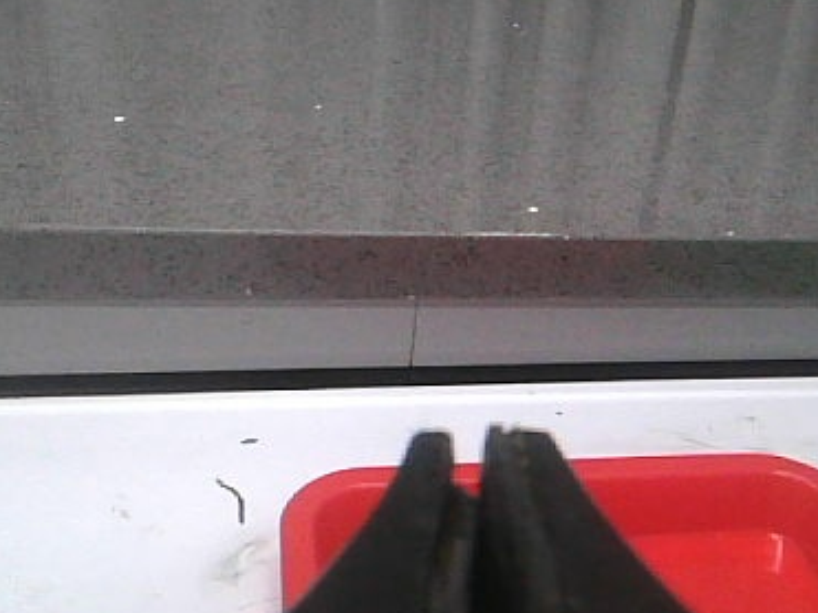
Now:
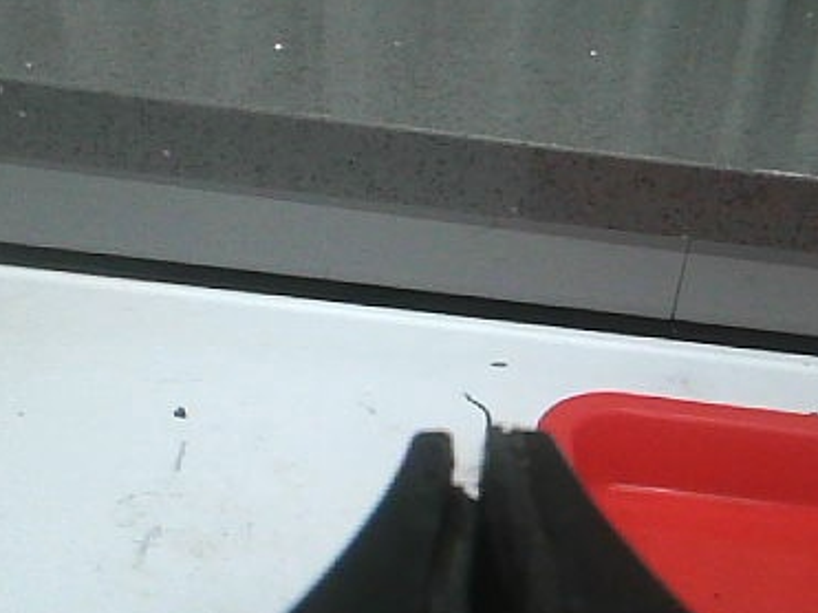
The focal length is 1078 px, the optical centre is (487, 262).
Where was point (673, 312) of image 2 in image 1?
[411, 359]
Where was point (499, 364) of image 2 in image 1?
[250, 441]
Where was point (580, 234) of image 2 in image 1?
[315, 305]
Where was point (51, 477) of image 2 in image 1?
out of view
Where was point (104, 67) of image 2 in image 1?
out of view
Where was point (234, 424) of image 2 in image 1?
out of view
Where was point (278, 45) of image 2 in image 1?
out of view
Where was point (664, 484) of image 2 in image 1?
hidden
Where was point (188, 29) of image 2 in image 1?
out of view
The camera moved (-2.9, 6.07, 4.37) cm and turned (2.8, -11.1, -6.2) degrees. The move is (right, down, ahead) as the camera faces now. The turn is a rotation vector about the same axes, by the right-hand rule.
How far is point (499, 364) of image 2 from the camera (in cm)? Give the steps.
In image 1: (250, 441)
Lens distortion: small
Without the rotation = (250, 441) rotated by (-2.8, 11.1, 6.2) degrees = (441, 475)
Disparity in y = 475 - 364 = 111 px
Pixels from centre = 475 - 262 = 213 px
Depth = (focal length * move down - pixels from centre * move ahead) / disparity = (1078 * 6.07 - 213 * 4.37) / 111 = (6543.46 - 930.81) / 111 = 5612.65 / 111 = 50.6 cm
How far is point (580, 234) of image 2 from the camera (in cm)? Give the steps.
In image 1: (315, 305)
Lens distortion: small
Without the rotation = (315, 305) rotated by (-2.8, 11.1, 6.2) degrees = (518, 350)
Disparity in y = 350 - 234 = 116 px
Pixels from centre = 350 - 262 = 88 px
Depth = (focal length * move down - pixels from centre * move ahead) / disparity = (1078 * 6.07 - 88 * 4.37) / 116 = (6543.46 - 384.56) / 116 = 6158.9 / 116 = 53.1 cm
